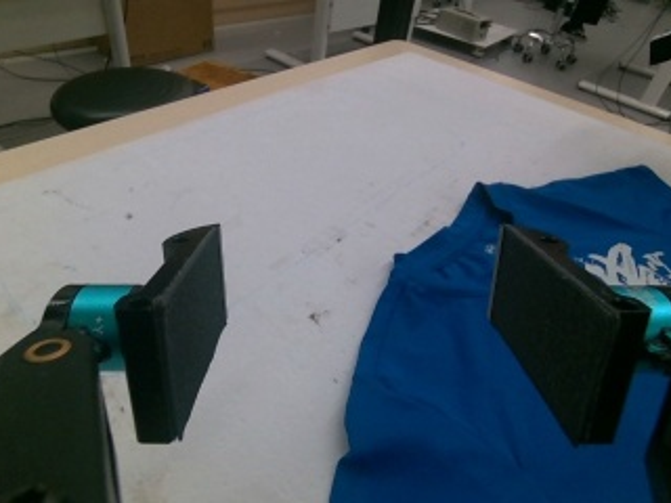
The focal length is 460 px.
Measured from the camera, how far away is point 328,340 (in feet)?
0.856

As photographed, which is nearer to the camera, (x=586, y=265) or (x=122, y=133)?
(x=586, y=265)

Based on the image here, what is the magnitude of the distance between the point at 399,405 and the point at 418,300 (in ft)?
0.253

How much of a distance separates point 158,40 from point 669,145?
2172mm

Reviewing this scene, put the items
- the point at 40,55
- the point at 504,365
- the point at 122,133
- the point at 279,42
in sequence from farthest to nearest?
1. the point at 279,42
2. the point at 40,55
3. the point at 122,133
4. the point at 504,365

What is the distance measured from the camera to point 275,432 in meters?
0.215

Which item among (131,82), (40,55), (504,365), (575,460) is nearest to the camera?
(575,460)

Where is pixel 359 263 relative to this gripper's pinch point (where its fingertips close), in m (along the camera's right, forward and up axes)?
(0.011, 0.202, -0.006)

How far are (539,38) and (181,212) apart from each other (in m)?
3.253

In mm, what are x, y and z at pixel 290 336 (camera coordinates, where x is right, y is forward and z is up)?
(-26, 259, -48)

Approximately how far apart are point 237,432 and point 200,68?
204.5cm

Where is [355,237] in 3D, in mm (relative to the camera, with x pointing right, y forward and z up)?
(14, 334, 10)

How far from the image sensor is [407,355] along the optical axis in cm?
25.8

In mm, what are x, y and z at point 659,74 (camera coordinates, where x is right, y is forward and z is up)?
(1717, 2461, 940)

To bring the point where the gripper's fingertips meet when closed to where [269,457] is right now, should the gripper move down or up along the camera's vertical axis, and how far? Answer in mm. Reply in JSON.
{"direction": "down", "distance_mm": 92}

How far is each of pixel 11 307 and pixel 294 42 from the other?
270.5 centimetres

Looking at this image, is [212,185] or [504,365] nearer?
[504,365]

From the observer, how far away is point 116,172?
0.356 meters

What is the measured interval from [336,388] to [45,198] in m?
0.252

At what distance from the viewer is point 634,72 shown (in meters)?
2.921

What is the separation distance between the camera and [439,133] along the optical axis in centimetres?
48.6

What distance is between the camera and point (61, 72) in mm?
1966

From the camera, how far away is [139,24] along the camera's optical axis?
199.9cm

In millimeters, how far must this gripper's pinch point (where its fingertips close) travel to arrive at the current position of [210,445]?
143

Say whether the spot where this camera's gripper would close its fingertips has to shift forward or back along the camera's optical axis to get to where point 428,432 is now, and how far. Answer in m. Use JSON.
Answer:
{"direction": "forward", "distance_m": 0.108}

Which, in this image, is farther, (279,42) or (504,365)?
(279,42)

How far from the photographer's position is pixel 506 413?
0.782 feet
